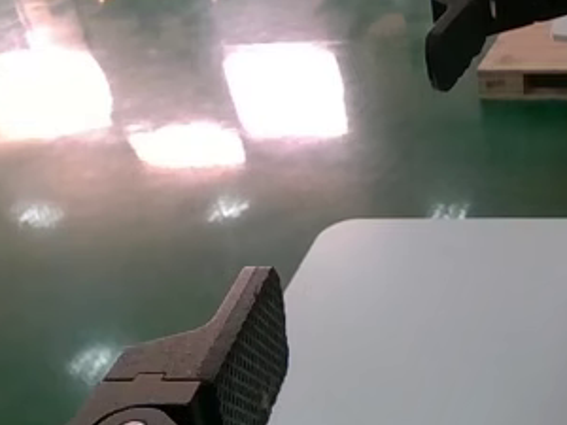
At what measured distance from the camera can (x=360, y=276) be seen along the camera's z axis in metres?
0.921

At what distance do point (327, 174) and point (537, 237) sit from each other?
1.678 m

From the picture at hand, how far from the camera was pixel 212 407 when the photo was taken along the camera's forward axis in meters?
0.126

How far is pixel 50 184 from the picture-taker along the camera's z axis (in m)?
2.856

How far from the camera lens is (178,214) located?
2.562 meters

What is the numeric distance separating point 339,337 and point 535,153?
1881 mm

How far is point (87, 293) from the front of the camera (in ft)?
7.463

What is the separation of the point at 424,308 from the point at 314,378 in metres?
0.148

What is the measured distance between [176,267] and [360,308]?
4.852 ft

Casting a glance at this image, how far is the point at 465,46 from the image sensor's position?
297mm

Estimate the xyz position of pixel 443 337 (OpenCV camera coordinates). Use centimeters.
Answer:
(16.0, 12.6, 81.5)

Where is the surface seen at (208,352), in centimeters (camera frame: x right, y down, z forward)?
(-1.1, 2.2, 13.3)

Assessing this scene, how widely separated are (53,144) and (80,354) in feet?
4.078

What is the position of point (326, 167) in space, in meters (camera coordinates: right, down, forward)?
(0.144, -0.143, 2.670)

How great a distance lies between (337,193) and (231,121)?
71.1cm

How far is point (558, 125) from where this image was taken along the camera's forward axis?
2685 millimetres

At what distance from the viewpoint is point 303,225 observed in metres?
2.389

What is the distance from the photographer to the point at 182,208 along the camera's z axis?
257.4cm
